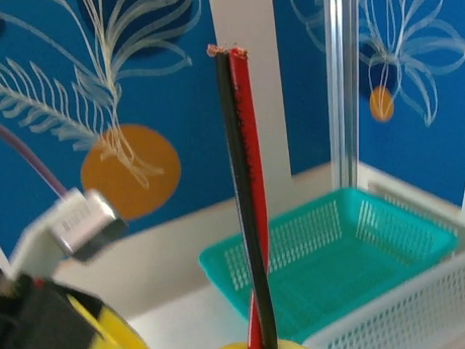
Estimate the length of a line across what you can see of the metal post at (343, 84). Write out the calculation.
Real size ≈ 5.4 cm
Edges: (328, 84), (357, 84)
Size in the image = 357 - 328 = 29 px
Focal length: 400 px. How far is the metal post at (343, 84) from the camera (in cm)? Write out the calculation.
Depth = focal length * real size / size in the image = 400 * 5.4 / 29 = 74.5 cm
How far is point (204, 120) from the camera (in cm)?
67.5
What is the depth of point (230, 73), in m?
0.074
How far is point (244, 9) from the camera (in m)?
0.629
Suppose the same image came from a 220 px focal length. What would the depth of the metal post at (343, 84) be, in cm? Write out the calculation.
Depth = focal length * real size / size in the image = 220 * 5.4 / 29 = 41.0 cm
